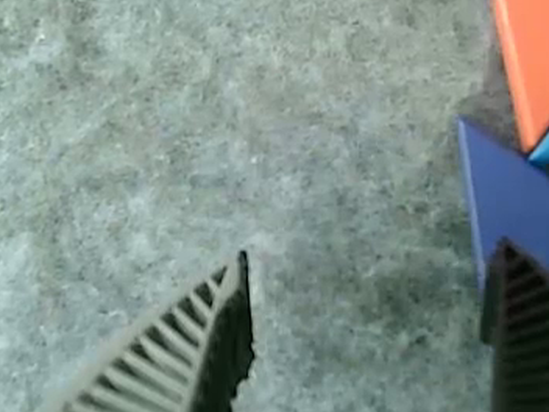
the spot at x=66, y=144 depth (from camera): 178 millimeters
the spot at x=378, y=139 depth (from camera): 154 millimeters
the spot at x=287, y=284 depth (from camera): 155 millimeters
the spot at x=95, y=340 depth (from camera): 166 millimeters
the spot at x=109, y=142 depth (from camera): 174 millimeters
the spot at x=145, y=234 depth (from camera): 167 millimeters
